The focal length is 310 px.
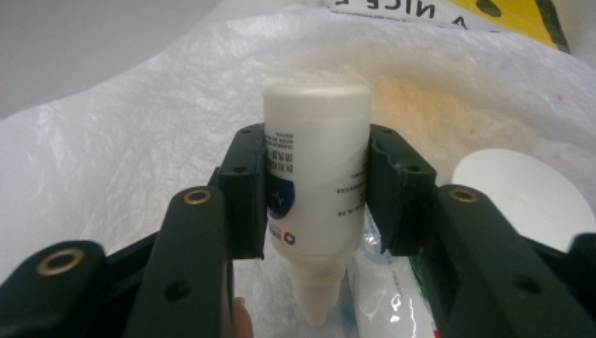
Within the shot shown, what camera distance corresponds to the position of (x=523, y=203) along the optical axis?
0.497ft

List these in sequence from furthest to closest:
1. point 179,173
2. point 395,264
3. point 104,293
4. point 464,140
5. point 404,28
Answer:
point 404,28 > point 464,140 > point 179,173 > point 395,264 > point 104,293

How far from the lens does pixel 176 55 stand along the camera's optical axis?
19.4 centimetres

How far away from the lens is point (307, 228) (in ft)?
0.323

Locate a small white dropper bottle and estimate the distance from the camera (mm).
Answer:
[316,176], 95 mm

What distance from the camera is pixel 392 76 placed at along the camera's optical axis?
0.202m

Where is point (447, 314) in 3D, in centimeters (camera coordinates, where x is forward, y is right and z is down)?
(6.8, 3.4, 3.3)

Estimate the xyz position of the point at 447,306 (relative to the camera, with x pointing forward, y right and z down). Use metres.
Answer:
(0.069, 0.034, 0.031)

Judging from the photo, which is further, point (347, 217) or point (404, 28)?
point (404, 28)

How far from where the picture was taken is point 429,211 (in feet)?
0.259

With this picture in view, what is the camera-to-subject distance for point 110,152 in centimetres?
15.0

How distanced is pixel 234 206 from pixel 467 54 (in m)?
0.219

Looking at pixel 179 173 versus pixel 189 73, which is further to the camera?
pixel 189 73

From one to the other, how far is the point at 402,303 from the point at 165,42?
0.205m

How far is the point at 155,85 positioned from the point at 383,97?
0.451ft

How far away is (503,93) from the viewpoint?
0.198m

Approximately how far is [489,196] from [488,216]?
0.320 ft

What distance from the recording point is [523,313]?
47 mm
